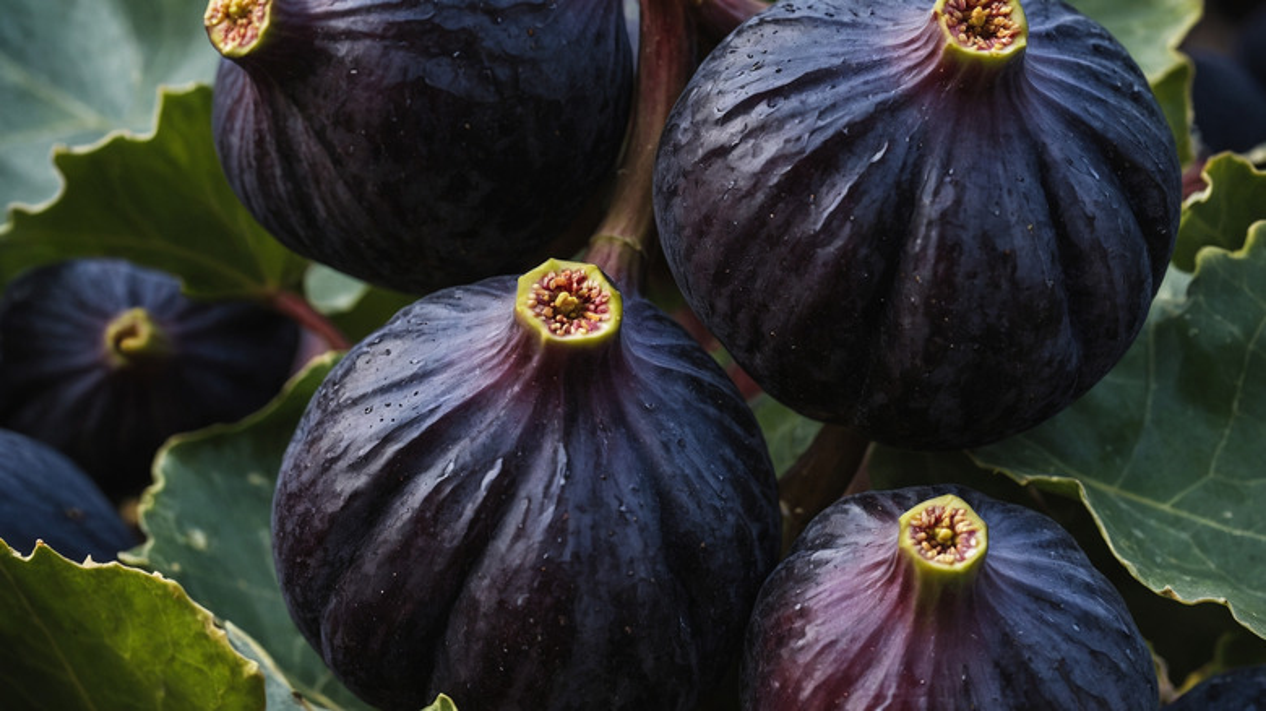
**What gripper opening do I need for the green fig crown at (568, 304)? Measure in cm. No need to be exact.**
1 cm

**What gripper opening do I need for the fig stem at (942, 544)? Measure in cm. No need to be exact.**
1 cm

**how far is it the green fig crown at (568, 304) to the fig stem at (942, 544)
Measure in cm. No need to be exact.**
5 cm

